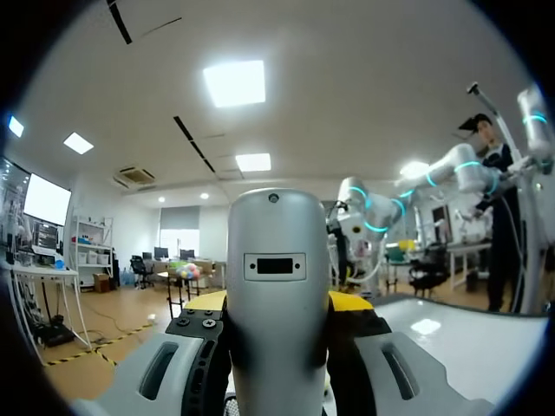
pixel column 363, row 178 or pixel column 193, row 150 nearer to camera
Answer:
Pixel column 193, row 150
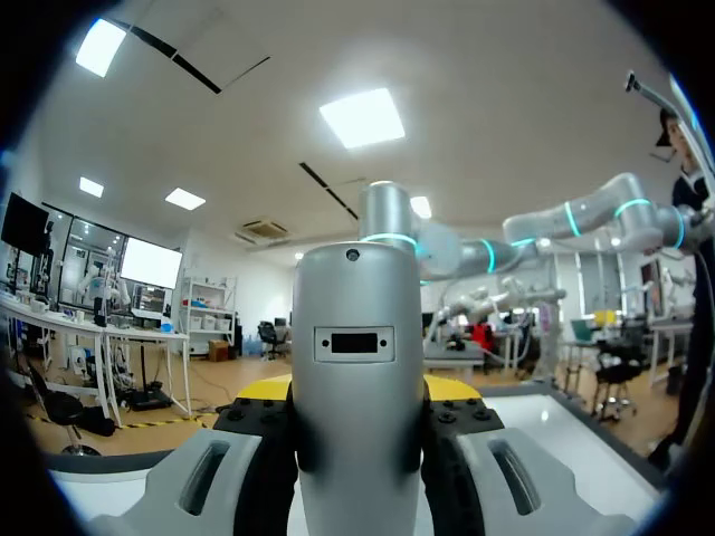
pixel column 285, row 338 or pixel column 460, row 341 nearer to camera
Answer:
Pixel column 460, row 341
